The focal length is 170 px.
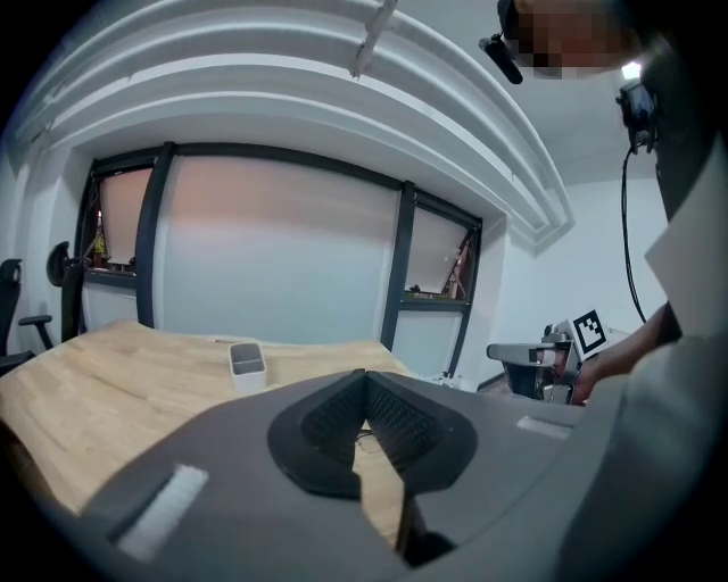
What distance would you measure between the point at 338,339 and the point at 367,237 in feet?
2.537

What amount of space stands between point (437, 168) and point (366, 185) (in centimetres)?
49.5

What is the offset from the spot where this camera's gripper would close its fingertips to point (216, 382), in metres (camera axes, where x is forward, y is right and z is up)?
(0.248, -0.424, -0.216)

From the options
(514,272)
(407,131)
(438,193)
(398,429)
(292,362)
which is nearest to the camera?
(398,429)

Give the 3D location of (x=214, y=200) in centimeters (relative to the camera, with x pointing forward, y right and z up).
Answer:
(78.0, -91.3, 53.8)

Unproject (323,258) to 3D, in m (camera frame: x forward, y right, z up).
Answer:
(1.091, -0.260, 0.193)

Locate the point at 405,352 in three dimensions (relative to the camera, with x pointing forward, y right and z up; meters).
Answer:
(1.486, 0.385, -0.597)

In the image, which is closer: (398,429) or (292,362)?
(398,429)

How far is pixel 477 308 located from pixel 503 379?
152.9cm

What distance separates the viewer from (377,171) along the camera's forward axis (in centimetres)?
106.3

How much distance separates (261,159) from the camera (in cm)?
83.7

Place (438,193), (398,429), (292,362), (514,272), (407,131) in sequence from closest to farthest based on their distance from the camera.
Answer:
(398,429)
(292,362)
(407,131)
(438,193)
(514,272)

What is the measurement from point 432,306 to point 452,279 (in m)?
0.574

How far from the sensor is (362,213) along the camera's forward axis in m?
1.141

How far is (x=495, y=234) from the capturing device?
1401 mm

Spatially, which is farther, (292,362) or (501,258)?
(501,258)

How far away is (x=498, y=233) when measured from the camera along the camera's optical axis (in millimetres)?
1368

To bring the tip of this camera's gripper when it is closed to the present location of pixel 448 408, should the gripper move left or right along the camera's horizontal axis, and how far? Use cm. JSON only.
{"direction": "right", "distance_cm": 2.5}

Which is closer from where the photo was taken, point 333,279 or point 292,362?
point 292,362

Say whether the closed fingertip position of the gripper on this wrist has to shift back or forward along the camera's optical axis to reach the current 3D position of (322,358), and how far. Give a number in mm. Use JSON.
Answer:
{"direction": "forward", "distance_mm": 519}

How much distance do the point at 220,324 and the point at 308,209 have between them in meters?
0.938

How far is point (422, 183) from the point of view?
1137 millimetres

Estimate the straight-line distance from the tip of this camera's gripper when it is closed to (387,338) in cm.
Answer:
121.9

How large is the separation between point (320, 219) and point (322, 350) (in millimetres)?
799

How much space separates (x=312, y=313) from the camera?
1.115 metres

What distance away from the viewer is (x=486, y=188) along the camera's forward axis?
1119mm

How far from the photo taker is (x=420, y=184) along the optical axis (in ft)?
3.792
